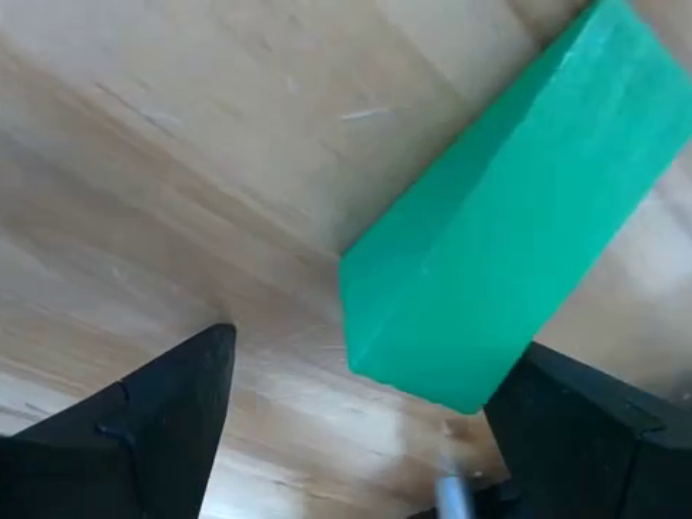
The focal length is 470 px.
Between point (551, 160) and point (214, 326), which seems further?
point (214, 326)

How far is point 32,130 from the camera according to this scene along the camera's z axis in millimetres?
73

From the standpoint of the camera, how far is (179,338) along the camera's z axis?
0.11 metres

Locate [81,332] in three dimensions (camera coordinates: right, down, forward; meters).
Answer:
(-0.063, 0.017, 0.107)

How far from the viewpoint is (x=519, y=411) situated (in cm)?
8.7

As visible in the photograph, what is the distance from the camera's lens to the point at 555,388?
0.08 metres

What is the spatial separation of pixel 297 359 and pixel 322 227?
0.04 metres

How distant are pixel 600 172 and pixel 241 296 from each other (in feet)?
0.24

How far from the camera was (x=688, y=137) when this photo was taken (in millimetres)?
73

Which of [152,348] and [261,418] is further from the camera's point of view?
[261,418]

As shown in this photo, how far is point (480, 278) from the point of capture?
0.08 meters

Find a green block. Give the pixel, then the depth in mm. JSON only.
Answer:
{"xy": [519, 216], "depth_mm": 73}

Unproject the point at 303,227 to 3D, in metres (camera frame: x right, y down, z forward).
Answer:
(-0.009, -0.006, 0.093)

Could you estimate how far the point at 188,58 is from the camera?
6.9cm

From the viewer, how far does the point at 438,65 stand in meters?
0.07

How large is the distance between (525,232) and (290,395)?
0.09 metres

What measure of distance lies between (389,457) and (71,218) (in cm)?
13.1

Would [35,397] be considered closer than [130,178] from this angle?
No
